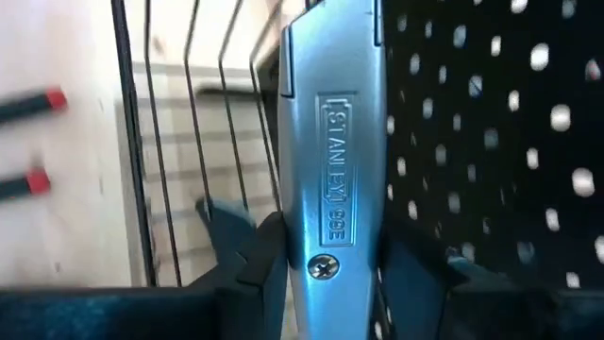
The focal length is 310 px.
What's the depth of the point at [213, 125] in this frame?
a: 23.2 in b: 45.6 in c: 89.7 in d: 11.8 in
d: 11.8 in
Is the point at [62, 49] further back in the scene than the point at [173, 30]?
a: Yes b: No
b: No
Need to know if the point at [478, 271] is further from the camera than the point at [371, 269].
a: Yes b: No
b: No
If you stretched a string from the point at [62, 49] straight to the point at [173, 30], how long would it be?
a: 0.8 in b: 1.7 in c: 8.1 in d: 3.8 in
d: 3.8 in
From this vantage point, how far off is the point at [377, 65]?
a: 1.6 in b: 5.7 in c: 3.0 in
c: 3.0 in
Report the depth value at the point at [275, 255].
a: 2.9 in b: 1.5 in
a: 2.9 in
